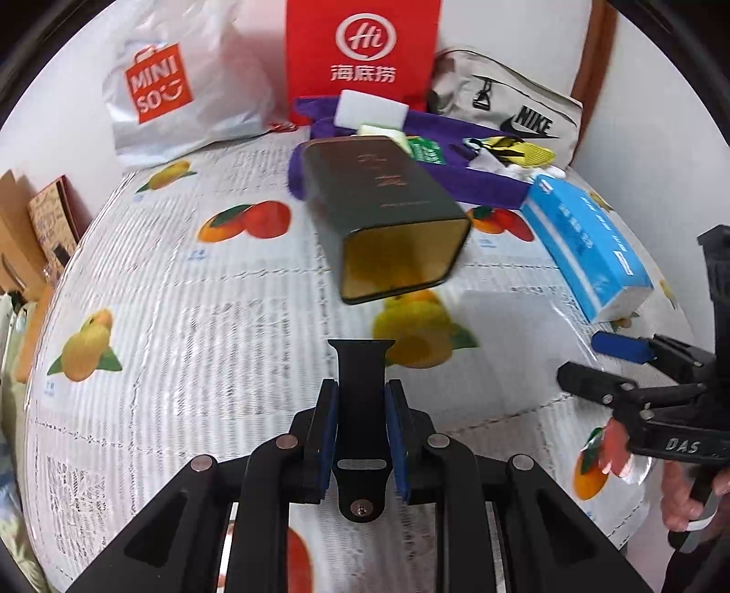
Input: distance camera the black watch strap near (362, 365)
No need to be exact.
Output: 0.13m.
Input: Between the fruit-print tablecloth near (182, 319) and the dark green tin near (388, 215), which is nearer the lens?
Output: The dark green tin.
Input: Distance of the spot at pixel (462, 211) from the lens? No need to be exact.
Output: 0.15m.
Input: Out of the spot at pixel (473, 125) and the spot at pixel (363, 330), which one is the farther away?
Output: The spot at pixel (473, 125).
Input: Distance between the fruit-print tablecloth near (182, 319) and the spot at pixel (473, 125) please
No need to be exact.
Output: 0.48m.
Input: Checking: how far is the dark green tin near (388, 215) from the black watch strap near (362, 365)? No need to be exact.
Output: 0.08m.
